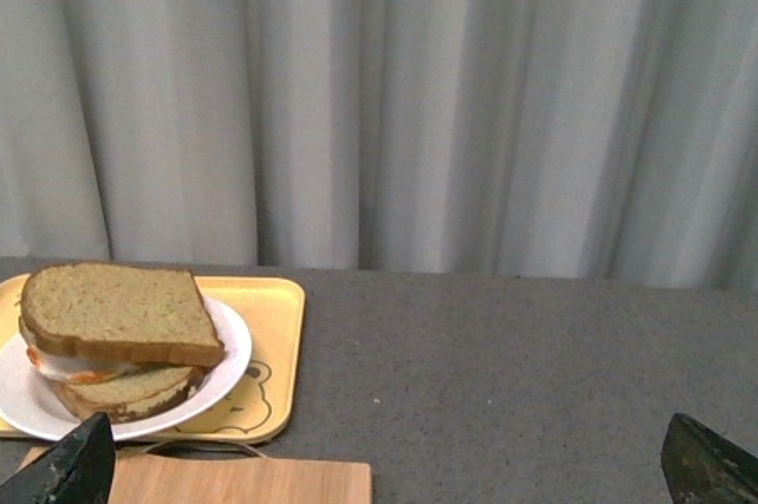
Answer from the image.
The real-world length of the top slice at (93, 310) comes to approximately 14 cm.
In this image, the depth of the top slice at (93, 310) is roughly 50 cm.
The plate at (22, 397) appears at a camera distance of 50 cm.
